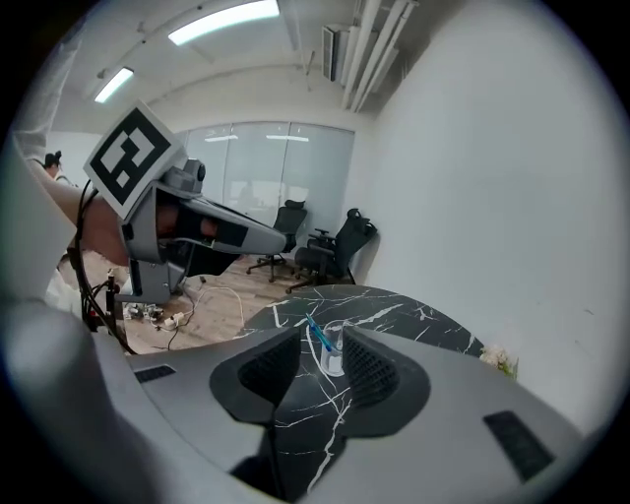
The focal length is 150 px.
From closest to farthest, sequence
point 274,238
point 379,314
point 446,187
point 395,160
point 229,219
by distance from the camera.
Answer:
point 229,219 < point 274,238 < point 379,314 < point 446,187 < point 395,160

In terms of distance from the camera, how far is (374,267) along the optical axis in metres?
1.566

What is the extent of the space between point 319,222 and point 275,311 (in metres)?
2.386

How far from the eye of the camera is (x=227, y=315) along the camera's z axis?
1.274 metres

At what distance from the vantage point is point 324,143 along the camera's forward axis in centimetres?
226.9

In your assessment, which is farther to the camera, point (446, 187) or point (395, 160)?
point (395, 160)

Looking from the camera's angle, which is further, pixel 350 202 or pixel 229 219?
pixel 350 202

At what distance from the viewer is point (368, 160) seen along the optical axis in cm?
220.4

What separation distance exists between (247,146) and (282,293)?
8.780 ft

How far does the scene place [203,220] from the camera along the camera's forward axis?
0.348ft

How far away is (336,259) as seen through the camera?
1.864 m

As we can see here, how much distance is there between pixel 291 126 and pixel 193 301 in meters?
3.049

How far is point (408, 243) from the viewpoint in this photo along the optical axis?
1013 mm

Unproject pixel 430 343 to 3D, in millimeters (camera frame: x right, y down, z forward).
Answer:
(355, 284, 363)

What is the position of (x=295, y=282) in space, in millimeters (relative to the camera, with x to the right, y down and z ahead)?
(-325, 411, 2096)

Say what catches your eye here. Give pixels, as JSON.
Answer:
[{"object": "thin blue star stick", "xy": [317, 334]}]

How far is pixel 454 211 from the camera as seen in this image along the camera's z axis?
0.602 m

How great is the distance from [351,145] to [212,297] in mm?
3132
